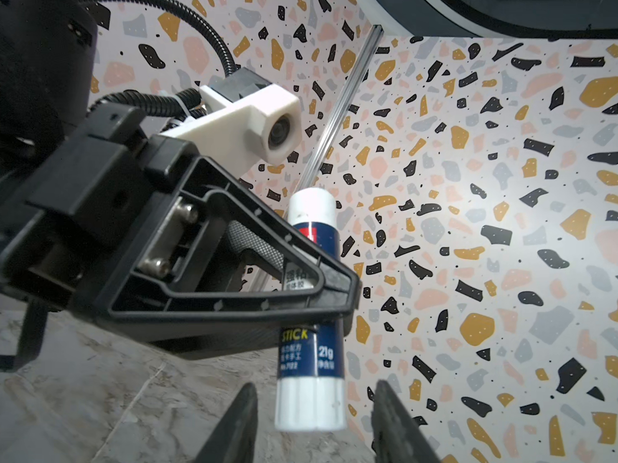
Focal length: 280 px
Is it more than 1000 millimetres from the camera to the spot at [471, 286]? no
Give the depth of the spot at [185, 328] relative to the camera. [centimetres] I'd estimate 9.3 centimetres.
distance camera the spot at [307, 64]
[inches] The camera is 31.7 inches from the spot at [307, 64].
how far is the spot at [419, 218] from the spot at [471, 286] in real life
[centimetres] Straight line: 18.7 centimetres.
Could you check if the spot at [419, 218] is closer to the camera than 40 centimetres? no
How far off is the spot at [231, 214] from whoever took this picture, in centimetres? 11.6 centimetres from the camera.
